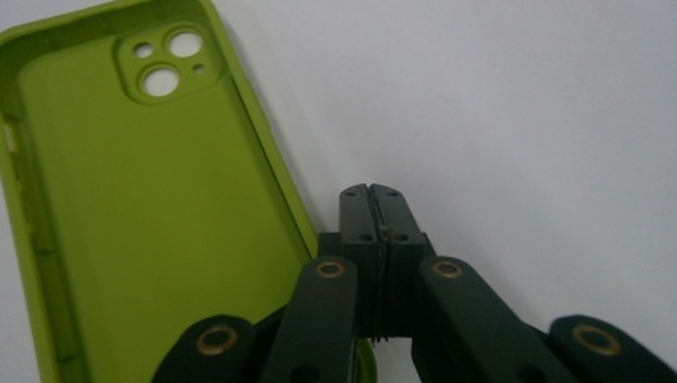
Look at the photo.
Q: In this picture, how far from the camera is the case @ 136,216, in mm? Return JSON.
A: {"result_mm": 101}
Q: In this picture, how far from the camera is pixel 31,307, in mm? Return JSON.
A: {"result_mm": 93}
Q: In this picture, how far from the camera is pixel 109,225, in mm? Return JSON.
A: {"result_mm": 100}
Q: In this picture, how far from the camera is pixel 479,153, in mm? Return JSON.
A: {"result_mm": 125}
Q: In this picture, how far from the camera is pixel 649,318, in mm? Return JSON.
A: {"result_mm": 107}
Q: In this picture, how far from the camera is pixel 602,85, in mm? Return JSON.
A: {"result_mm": 137}
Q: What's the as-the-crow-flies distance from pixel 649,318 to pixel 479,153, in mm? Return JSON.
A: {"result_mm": 72}
